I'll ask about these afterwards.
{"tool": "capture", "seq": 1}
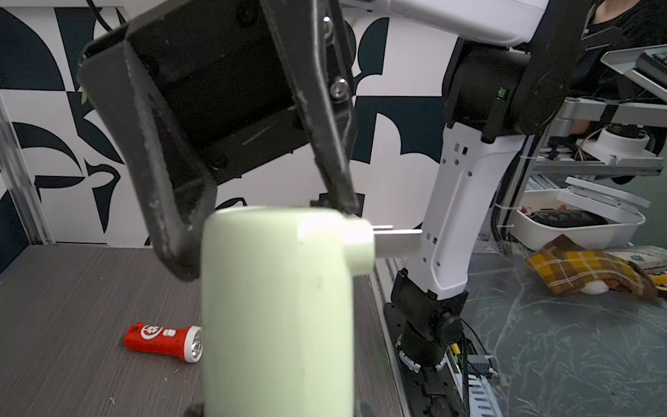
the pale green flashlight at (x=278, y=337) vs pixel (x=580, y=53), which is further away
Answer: Pixel (x=580, y=53)
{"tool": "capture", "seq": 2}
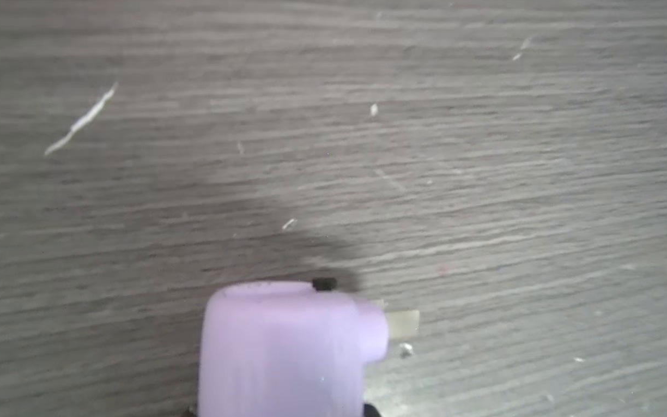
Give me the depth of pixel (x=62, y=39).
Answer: 8.6 centimeters
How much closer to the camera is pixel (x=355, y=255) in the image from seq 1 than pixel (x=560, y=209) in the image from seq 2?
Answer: 6.4 centimeters
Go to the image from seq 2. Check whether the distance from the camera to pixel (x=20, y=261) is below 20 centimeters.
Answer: Yes
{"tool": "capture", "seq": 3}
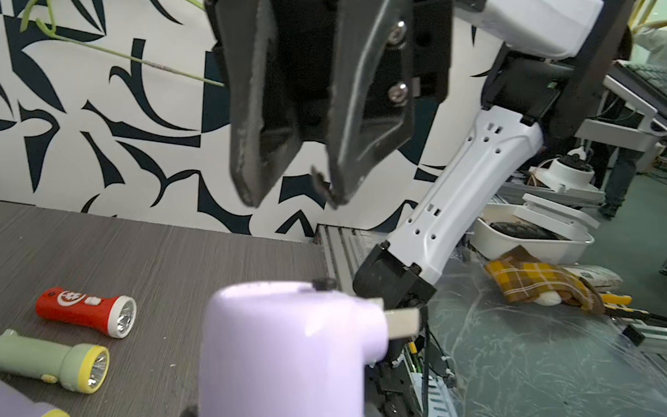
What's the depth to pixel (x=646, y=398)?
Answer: 59.4 centimeters
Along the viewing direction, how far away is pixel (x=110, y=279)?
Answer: 50.4 centimeters
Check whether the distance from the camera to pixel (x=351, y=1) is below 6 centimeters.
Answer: No
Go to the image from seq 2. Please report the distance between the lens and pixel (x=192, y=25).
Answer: 9.9 centimeters
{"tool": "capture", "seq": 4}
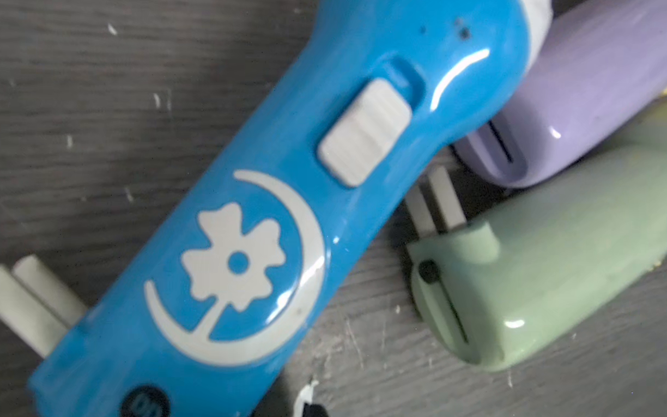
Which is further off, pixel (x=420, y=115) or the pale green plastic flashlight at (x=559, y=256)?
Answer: The pale green plastic flashlight at (x=559, y=256)
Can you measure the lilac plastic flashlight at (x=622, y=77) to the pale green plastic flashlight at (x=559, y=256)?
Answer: 5.1 centimeters
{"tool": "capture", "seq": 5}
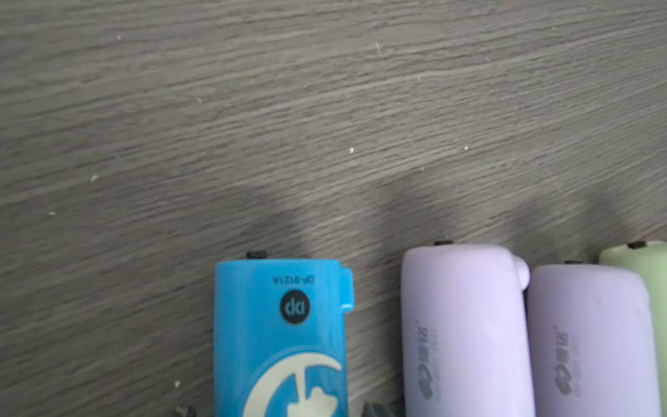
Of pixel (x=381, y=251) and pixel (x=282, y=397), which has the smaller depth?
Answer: Pixel (x=282, y=397)
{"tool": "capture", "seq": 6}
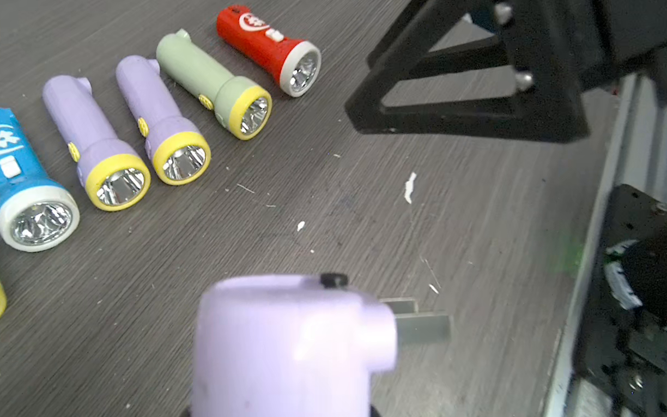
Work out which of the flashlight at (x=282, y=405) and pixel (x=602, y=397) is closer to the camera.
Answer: The flashlight at (x=282, y=405)
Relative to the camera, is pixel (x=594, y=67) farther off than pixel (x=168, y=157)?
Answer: No
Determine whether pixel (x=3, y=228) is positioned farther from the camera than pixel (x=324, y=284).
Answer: Yes
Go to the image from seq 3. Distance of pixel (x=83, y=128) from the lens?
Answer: 61.6 centimeters
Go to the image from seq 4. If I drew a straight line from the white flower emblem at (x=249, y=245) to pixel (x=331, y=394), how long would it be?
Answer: 6.5 centimeters
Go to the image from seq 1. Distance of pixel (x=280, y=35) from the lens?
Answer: 11.2 centimeters
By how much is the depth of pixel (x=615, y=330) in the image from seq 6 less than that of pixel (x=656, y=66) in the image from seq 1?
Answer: 27.1 centimeters
